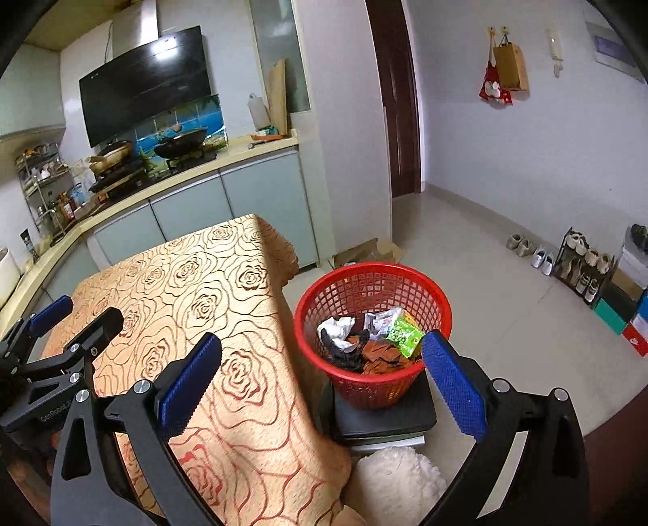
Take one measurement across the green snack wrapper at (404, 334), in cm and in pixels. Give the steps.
True size ≈ 3.8 cm
Edge pixels: (397, 347), (412, 324)
Size in the image = sqrt((412 - 397)^2 + (347 - 324)^2) = 27 px
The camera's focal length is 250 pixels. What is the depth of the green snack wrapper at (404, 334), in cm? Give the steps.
Distance = focal length * true size / size in the image = 250 * 3.8 / 27 = 35.2 cm
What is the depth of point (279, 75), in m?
0.895
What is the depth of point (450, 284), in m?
1.219
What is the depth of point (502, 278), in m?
1.169
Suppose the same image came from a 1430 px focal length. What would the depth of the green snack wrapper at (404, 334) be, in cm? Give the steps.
Distance = focal length * true size / size in the image = 1430 * 3.8 / 27 = 201.3 cm
